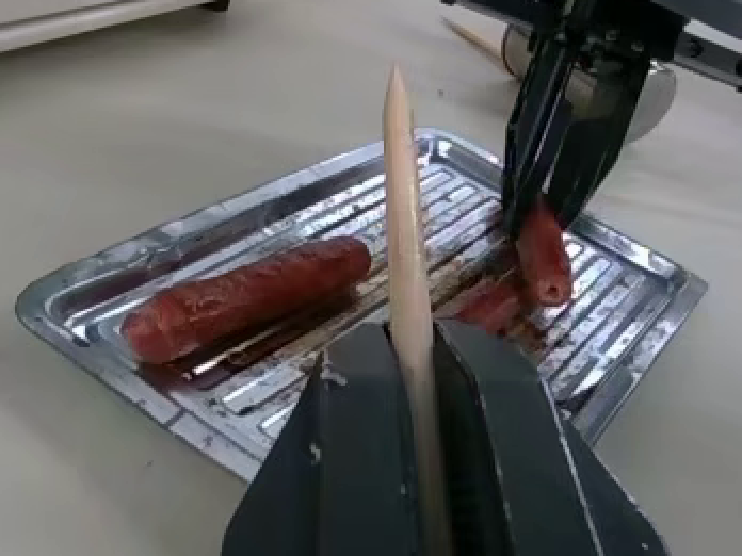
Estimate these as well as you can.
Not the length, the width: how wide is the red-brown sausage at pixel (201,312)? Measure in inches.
0.7 in
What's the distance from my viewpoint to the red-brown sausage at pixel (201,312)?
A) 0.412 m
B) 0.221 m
B
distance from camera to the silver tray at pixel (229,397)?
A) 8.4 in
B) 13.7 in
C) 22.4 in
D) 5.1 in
A
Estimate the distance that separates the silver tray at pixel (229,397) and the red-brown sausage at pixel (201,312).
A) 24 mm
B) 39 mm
A
